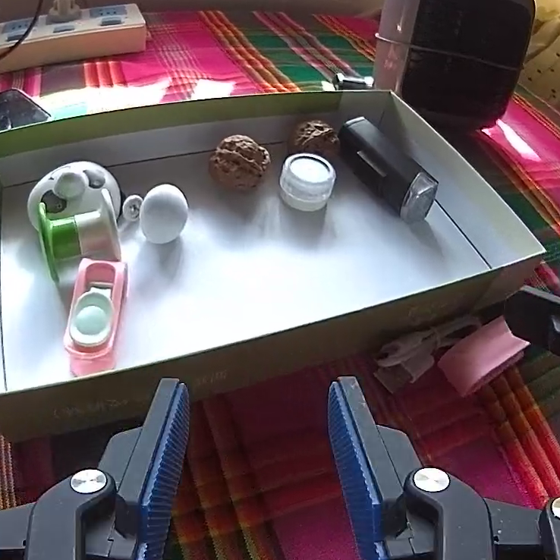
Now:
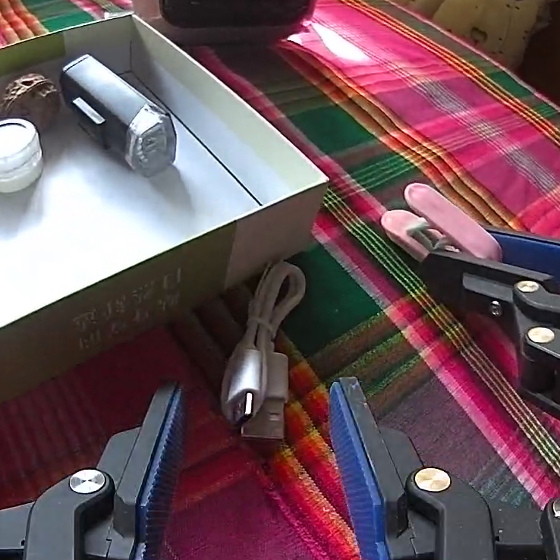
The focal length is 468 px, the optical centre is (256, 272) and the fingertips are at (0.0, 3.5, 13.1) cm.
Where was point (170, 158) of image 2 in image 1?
[425, 213]
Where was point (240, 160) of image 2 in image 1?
[474, 225]
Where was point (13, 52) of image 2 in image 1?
[301, 98]
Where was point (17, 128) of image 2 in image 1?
[319, 163]
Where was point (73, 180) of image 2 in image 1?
[355, 214]
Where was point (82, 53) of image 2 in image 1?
[357, 114]
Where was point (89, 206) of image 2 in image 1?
[370, 237]
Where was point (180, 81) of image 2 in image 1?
[429, 154]
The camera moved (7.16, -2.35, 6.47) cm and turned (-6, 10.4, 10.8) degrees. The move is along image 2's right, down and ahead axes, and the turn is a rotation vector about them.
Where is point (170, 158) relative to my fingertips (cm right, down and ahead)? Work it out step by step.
Match in image 1: (425, 213)
Lens distortion: too large to triangulate
Depth ≈ 18.2 cm
Right of the camera ≈ -3.4 cm
Down from the camera ≈ -4.6 cm
Offset = (right, down, depth) - fingertips = (-3.4, -4.6, 18.2) - (0.0, 3.5, 13.1) = (-3.4, -8.1, 5.1) cm
Would closing now pinch that exact spot? no
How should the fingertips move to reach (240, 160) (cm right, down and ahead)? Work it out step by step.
Match in image 1: (474, 225)
Lens distortion: too large to triangulate
Depth ≈ 18.0 cm
Right of the camera = (x - centre x) · depth / focal length = (240 - 256) · 18.0 / 468 = -0.6 cm
Down from the camera = (y - centre y) · depth / focal length = (160 - 272) · 18.0 / 468 = -4.3 cm
Offset = (right, down, depth) - fingertips = (-0.6, -4.3, 18.0) - (0.0, 3.5, 13.1) = (-0.6, -7.8, 4.9) cm
Would closing now pinch that exact spot? no
